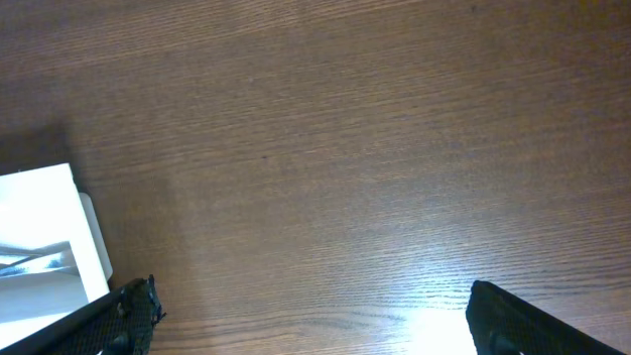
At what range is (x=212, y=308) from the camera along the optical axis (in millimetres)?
312

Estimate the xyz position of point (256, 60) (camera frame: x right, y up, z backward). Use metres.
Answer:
(-0.052, 0.103, -0.285)

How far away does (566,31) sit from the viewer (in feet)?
0.90

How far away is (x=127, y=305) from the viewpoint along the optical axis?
0.08 meters

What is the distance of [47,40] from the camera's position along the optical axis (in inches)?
11.39

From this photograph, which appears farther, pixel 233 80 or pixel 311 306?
pixel 311 306

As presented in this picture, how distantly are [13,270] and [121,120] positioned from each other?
0.18 meters

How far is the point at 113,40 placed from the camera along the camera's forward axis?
28.7 centimetres

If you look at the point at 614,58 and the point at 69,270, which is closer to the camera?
the point at 614,58

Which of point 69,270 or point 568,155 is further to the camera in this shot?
point 69,270

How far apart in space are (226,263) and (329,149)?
14.4 cm

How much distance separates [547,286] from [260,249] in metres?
0.26

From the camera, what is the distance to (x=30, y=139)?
0.984 ft

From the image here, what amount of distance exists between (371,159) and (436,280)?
0.416 feet

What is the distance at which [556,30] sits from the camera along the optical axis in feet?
0.90

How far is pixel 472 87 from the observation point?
0.28 m

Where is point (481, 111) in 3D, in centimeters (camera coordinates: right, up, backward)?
(14.3, 5.7, -28.3)

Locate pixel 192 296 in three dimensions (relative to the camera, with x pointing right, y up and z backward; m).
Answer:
(-0.119, -0.114, -0.312)

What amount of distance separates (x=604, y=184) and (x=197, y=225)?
0.36 m

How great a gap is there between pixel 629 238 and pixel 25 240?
0.56m

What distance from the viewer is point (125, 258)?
310mm
